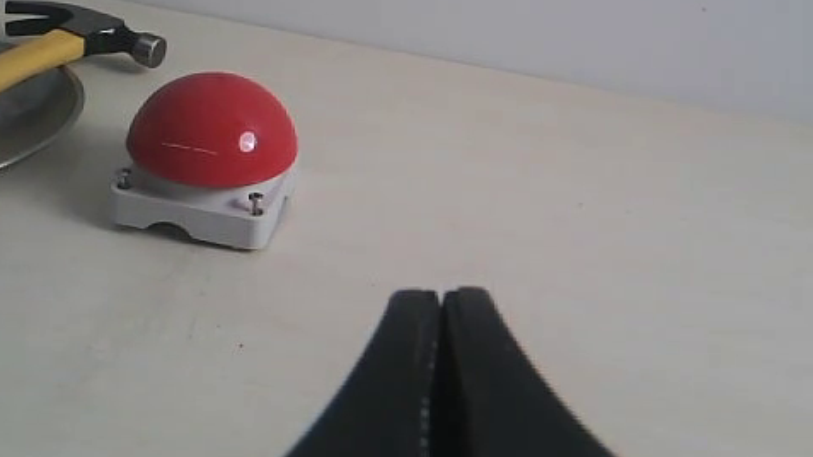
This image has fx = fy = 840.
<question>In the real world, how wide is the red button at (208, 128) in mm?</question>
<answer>A grasp on the red button at (208, 128) requires a jaw opening of about 85 millimetres.</answer>
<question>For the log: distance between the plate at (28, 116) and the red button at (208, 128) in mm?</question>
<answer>The distance from the plate at (28, 116) to the red button at (208, 128) is 155 millimetres.</answer>
